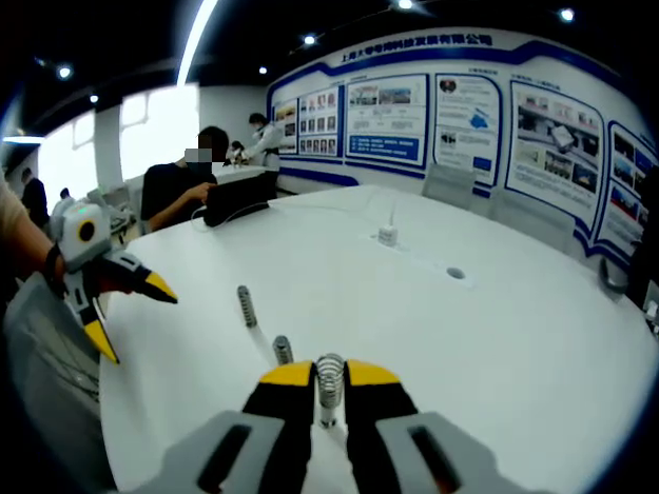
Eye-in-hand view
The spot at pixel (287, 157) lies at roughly 3.994 metres from the camera.
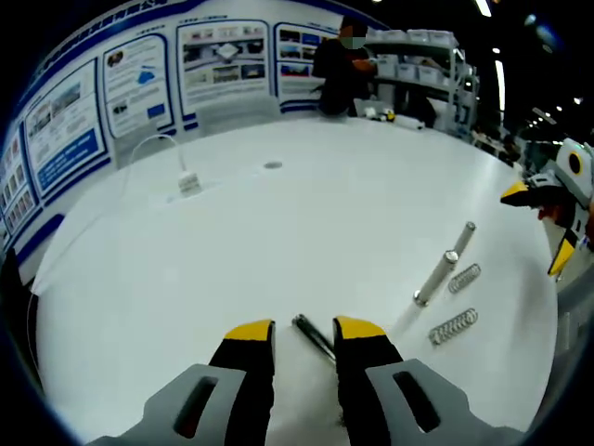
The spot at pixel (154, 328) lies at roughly 0.122 metres from the camera.
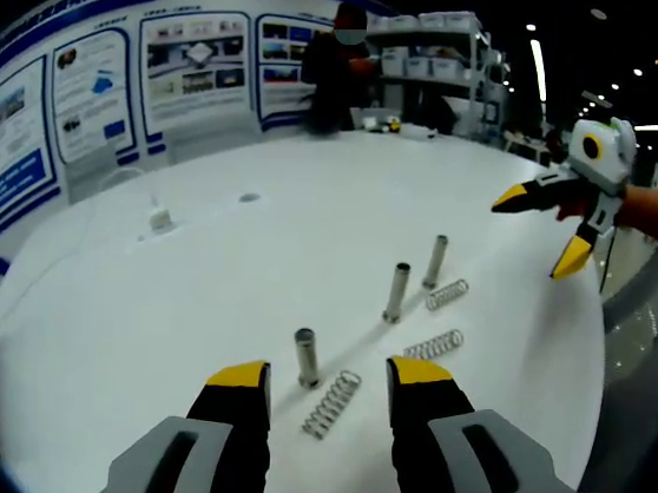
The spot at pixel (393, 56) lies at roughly 2.141 metres from the camera.
